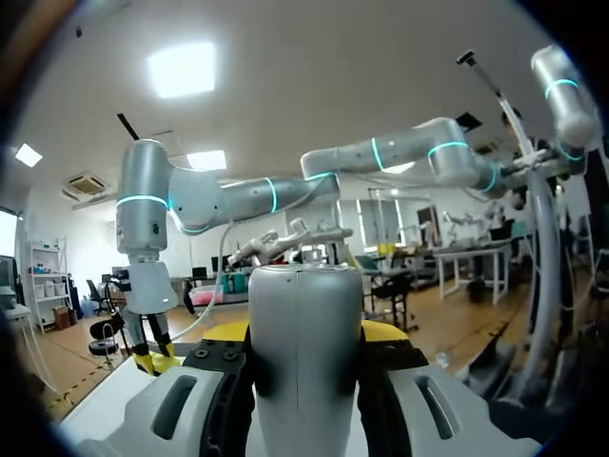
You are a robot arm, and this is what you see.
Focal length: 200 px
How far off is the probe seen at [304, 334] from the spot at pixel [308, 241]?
Around 4.8 ft.
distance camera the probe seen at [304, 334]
Around 0.2 ft.
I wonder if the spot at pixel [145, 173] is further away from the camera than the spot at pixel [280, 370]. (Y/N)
Y.
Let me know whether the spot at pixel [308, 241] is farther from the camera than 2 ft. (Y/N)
Y.
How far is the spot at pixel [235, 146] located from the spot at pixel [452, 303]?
Around 12.9 ft.
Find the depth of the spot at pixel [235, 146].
Around 8.5 ft.
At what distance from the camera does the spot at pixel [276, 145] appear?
Around 9.1 ft.
